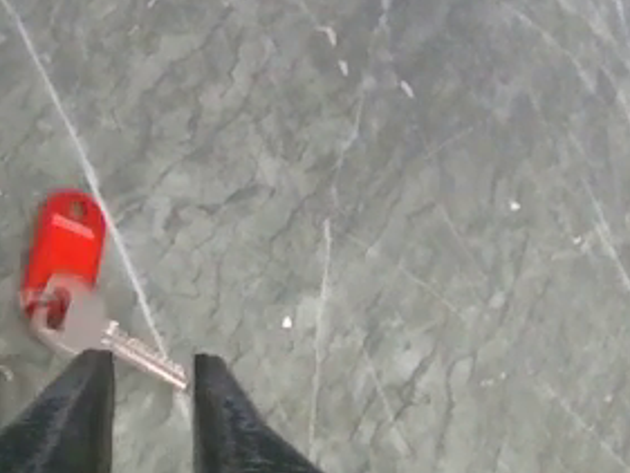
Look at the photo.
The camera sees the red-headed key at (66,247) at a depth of 26.1 centimeters.
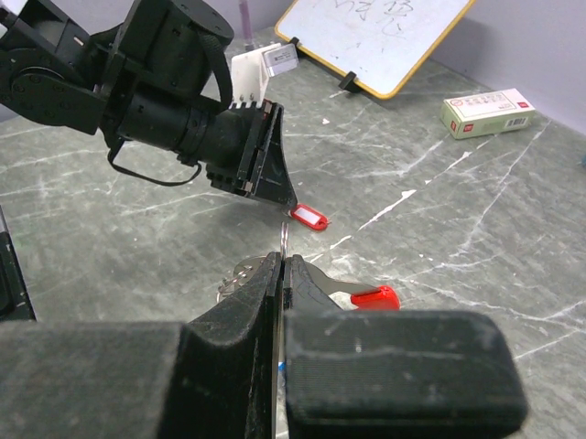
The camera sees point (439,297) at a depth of 36.5 centimeters.
